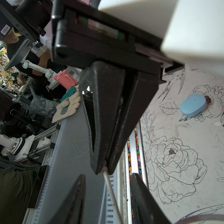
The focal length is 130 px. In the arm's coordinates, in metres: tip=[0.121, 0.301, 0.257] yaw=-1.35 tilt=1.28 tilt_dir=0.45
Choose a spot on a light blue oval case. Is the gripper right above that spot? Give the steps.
Light blue oval case: pixel (193, 104)
Spot straight below the gripper: (188, 213)
Gap right in the image ≈ 0.093 m
Gap up in the image ≈ 0.191 m
Image right, in the arm's axes = (cos(yaw), sin(yaw)) = (cos(-1.35), sin(-1.35)) = (0.219, -0.976)
Image up, in the arm's axes = (-sin(yaw), cos(yaw)) = (0.976, 0.219)
Move = gap right · image right + gap up · image up = 0.093 · (0.219, -0.976) + 0.191 · (0.976, 0.219) = (0.207, -0.049) m
New position = tip + move = (0.121, 0.301) + (0.207, -0.049) = (0.328, 0.252) m
Length of the move = √(0.207² + (-0.049)²) = 0.213 m
Lined up (within 0.02 m)? 0.213 ≥ 0.02, so no
